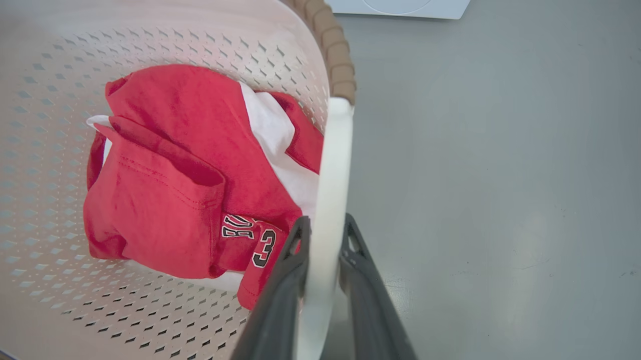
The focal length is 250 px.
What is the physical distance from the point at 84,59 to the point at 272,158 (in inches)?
6.30

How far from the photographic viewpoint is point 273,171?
0.180 meters

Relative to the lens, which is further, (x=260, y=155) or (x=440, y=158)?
(x=440, y=158)

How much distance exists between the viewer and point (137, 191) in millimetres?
180

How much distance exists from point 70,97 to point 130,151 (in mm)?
77

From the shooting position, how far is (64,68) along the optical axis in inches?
6.70

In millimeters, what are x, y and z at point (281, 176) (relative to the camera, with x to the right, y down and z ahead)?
(-28, -18, 179)

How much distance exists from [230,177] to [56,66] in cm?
14.9

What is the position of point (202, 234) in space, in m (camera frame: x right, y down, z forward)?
(-0.087, 0.025, 0.180)

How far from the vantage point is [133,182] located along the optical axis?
0.587 feet

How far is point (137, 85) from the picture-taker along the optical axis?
179mm

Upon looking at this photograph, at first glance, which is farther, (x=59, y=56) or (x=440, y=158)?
(x=440, y=158)

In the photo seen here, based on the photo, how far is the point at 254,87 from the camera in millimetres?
186

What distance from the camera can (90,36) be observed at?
6.26 inches

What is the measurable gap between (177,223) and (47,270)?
0.419 ft

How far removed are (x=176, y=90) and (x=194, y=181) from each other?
0.239 feet

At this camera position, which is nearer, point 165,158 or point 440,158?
point 165,158

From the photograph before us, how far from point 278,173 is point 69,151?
0.612 feet

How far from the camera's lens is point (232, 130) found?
0.179 metres

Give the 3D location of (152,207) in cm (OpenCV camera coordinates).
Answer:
(-12.4, 0.5, 18.0)

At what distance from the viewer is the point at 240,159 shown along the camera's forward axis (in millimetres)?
182
